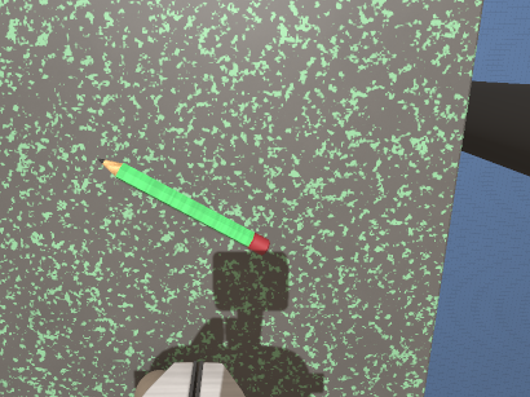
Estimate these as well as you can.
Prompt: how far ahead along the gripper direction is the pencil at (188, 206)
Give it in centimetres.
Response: 10.2 centimetres

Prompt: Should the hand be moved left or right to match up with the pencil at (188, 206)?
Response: left

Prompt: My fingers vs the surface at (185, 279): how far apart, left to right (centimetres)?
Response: 1.9 centimetres left

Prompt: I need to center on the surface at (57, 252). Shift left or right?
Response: left

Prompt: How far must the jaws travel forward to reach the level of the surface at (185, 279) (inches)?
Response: 4.5 inches

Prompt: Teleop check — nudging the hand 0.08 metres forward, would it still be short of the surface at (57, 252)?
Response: yes

